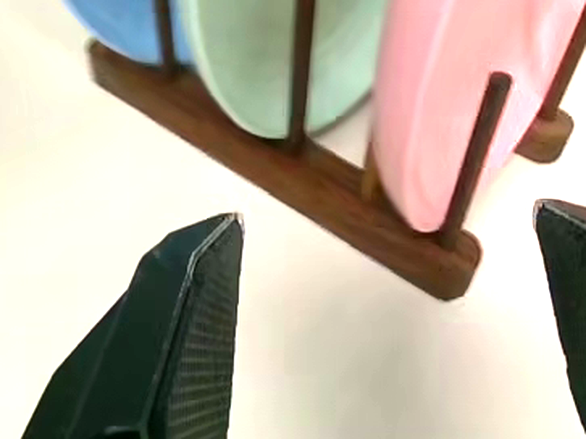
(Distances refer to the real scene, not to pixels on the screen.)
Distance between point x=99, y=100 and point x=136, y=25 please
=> Approximately 4.6 cm
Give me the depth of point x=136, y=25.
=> Approximately 28.3 cm
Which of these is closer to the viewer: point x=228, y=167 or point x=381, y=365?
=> Point x=381, y=365
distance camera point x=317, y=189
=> Approximately 25.8 cm
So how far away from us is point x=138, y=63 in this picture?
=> Approximately 29.9 cm
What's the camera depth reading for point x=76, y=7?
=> Approximately 25.5 cm
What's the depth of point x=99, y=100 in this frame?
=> Approximately 31.0 cm
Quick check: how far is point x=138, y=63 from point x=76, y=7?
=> Approximately 4.8 cm
